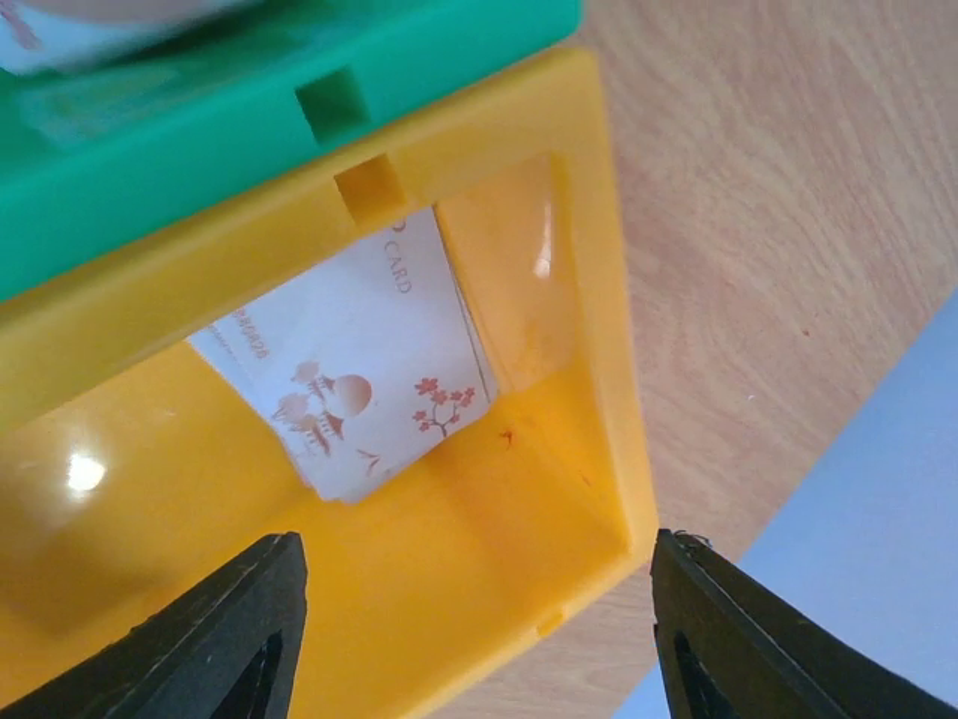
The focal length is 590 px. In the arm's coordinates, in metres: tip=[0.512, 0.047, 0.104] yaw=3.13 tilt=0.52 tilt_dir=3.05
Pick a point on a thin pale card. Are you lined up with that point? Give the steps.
Thin pale card: pixel (361, 360)
Going straight down, the gripper lands at: (346, 380)
Error right in the image ≈ 0.004 m
Error up in the image ≈ 0.005 m
Image right, in the arm's axes = (cos(yaw), sin(yaw)) = (cos(3.13), sin(3.13)) = (-1.000, 0.012)
Image up, in the arm's axes = (-sin(yaw), cos(yaw)) = (-0.012, -1.000)
Move = error right × image right + error up × image up = 0.004 × (-1.000, 0.012) + 0.005 × (-0.012, -1.000) = (-0.004, -0.005) m
Target = tip + move = (0.512, 0.047) + (-0.004, -0.005) = (0.508, 0.042) m
Length of the move = √((-0.004)² + (-0.005)²) = 0.006 m
Lined up (within 0.02 m)? 0.006 < 0.02, so yes
